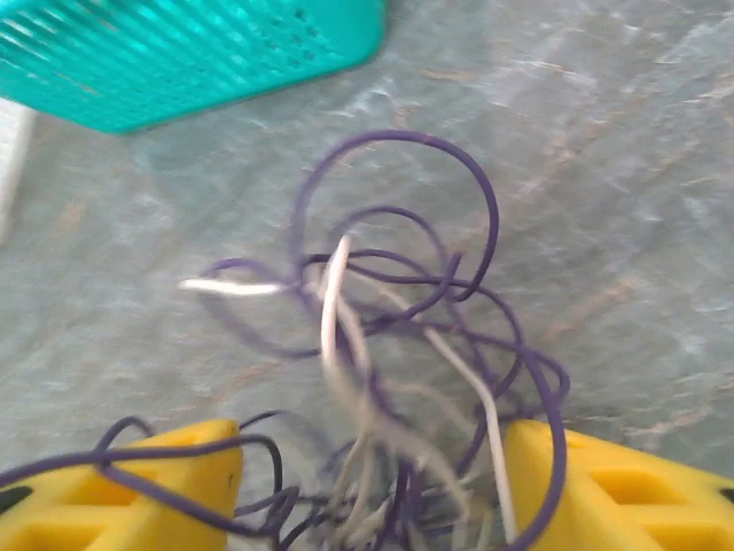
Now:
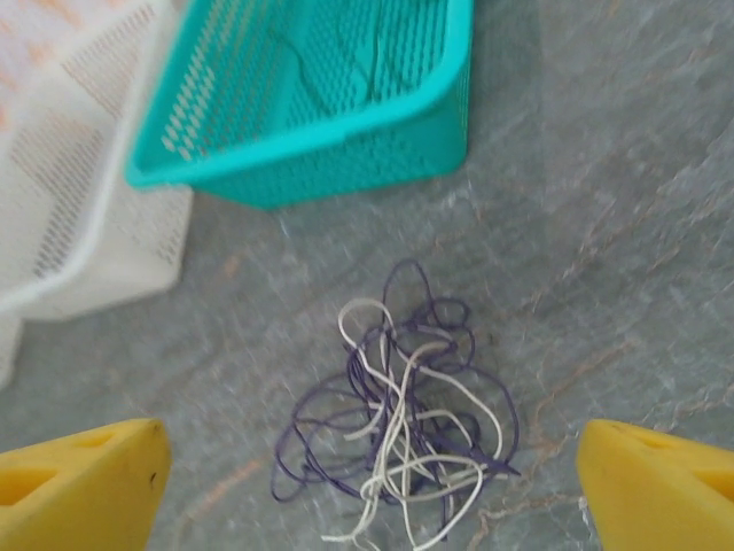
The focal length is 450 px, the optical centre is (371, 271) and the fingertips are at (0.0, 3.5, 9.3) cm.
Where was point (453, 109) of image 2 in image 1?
out of view
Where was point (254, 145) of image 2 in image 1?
out of view
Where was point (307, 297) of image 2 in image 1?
[167, 249]
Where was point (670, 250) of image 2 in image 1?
[682, 145]
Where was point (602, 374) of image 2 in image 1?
[587, 336]
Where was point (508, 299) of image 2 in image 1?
[443, 231]
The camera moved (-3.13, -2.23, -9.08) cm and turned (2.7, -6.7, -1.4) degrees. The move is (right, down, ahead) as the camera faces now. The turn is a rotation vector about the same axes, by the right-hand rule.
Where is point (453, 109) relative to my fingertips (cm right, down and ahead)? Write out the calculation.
Match in image 1: out of view, so can't triangulate
Depth ≈ 25.2 cm
Right of the camera = (x − centre x) × depth / focal length = (453 − 371) × 25.2 / 450 = 4.6 cm
Down from the camera = (y − centre y) × depth / focal length = (109 − 271) × 25.2 / 450 = -9.1 cm
Offset = (right, down, depth) − fingertips = (4.6, -9.1, 25.2) − (0.0, 3.5, 9.3) = (4.6, -12.6, 15.9) cm
If I closed now, would that point be between the fingertips? no
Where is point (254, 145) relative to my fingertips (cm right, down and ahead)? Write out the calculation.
Match in image 1: out of view, so can't triangulate
Depth ≈ 25.8 cm
Right of the camera = (x − centre x) × depth / focal length = (254 − 371) × 25.8 / 450 = -6.7 cm
Down from the camera = (y − centre y) × depth / focal length = (145 − 271) × 25.8 / 450 = -7.2 cm
Offset = (right, down, depth) − fingertips = (-6.7, -7.2, 25.8) − (0.0, 3.5, 9.3) = (-6.7, -10.7, 16.5) cm
If I closed now, would that point be between the fingertips? no
